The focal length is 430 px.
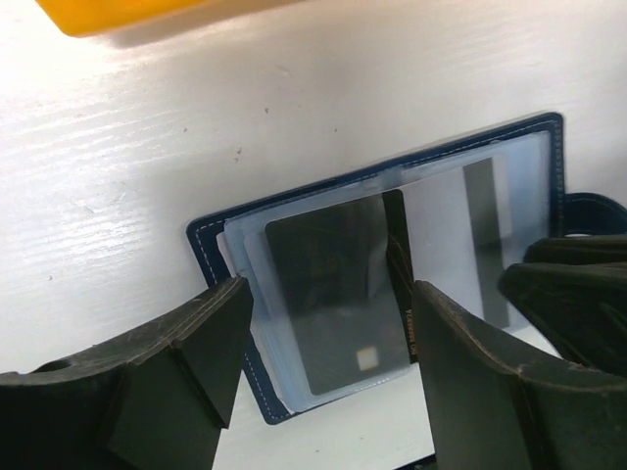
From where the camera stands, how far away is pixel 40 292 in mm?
157

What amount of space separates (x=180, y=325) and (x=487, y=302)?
0.493 feet

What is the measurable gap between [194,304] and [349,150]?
0.268 feet

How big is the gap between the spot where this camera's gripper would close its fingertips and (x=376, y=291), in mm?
39

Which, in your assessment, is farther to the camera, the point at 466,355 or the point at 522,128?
the point at 522,128

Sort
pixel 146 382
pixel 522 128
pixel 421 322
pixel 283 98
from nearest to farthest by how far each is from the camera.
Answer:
1. pixel 146 382
2. pixel 421 322
3. pixel 283 98
4. pixel 522 128

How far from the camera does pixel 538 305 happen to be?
146 mm

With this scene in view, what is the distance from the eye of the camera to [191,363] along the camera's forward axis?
9.7 cm

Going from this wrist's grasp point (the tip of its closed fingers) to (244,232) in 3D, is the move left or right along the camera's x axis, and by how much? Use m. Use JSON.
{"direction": "left", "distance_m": 0.032}

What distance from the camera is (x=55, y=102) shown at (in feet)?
0.446

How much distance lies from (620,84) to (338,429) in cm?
20.8

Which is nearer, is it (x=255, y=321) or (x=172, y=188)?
(x=172, y=188)

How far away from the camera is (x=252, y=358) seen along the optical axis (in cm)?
18.4

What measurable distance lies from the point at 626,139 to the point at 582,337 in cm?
10.7

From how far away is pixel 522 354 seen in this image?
0.077m

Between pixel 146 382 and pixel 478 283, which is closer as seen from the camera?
pixel 146 382

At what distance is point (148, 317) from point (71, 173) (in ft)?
0.197

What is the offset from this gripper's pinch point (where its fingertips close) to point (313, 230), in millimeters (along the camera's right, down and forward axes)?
(-5, -20, 17)

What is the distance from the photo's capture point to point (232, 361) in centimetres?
13.0

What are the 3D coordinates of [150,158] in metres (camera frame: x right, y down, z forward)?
(-0.055, -0.026, 0.148)

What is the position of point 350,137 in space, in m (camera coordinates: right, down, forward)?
(0.014, -0.036, 0.159)

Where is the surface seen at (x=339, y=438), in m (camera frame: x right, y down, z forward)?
(0.014, 0.106, 0.219)

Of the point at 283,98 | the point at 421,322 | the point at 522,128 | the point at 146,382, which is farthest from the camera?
the point at 522,128

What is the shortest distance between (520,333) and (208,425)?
16.8 cm

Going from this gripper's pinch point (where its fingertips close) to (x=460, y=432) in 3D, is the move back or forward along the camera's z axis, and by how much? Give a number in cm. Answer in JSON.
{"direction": "back", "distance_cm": 6.6}

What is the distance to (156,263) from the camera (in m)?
0.162

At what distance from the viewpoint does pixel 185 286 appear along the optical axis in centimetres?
16.8
